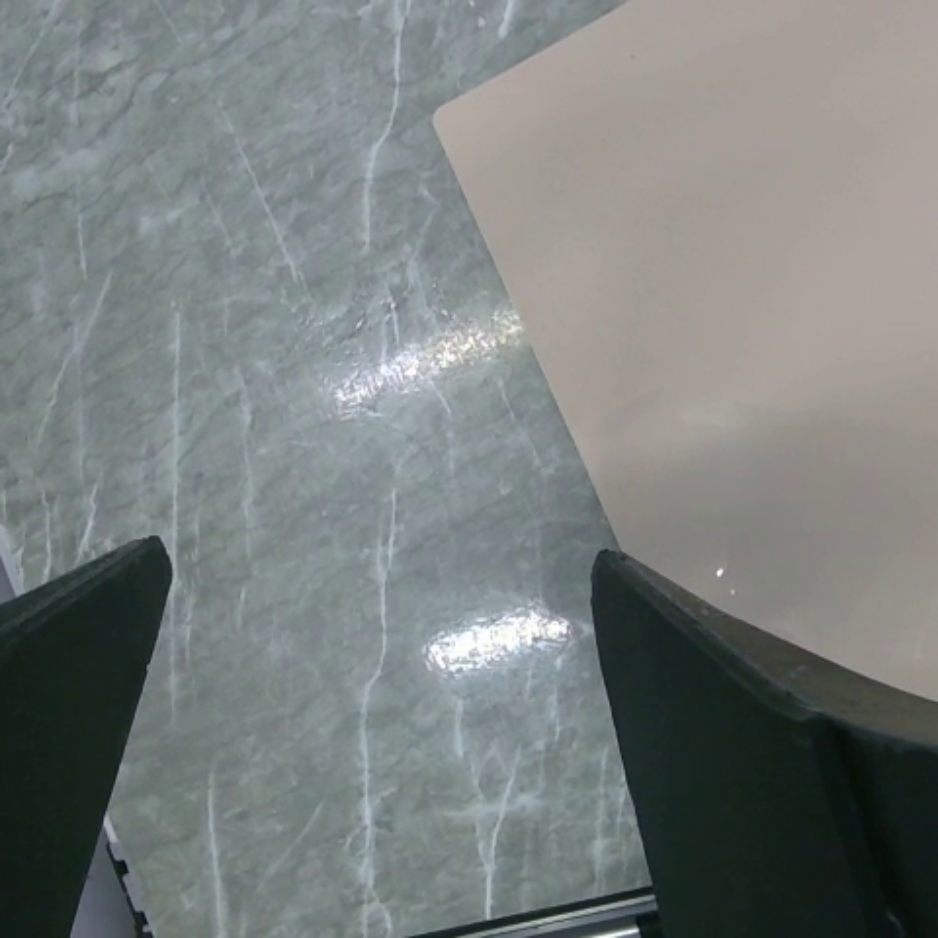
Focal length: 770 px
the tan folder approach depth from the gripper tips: 7.6 in
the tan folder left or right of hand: right
